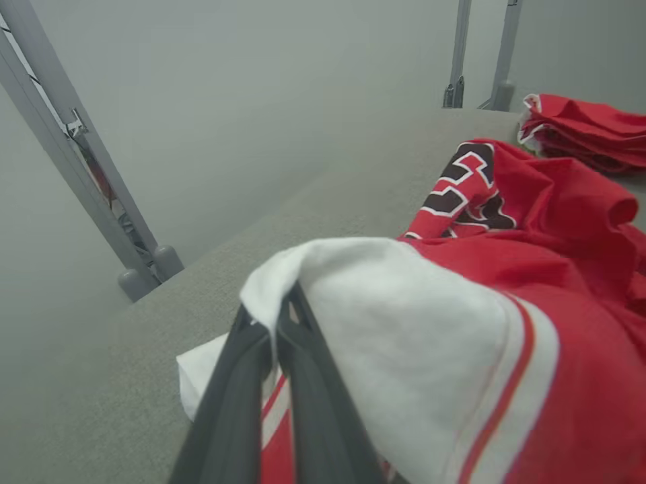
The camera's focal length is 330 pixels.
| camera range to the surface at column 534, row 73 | 879 mm |
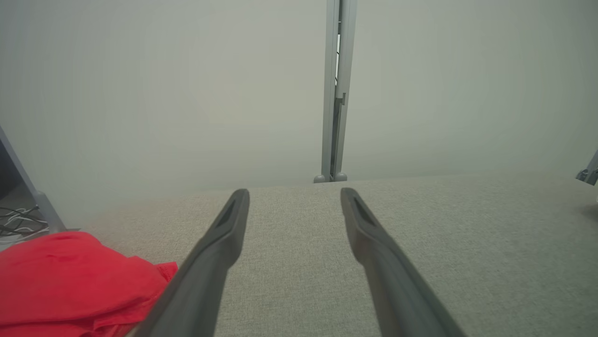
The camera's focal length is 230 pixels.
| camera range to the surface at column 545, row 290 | 241 mm |
